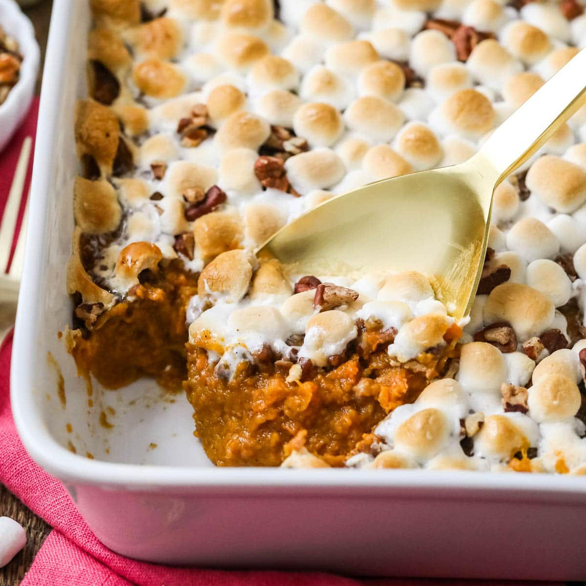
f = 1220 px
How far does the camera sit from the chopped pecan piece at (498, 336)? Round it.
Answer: about 32 centimetres
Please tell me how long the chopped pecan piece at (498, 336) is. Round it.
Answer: about 1 centimetre
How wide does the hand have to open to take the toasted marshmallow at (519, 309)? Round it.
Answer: about 2 centimetres
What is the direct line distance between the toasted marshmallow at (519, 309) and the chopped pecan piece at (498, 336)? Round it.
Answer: about 1 centimetre
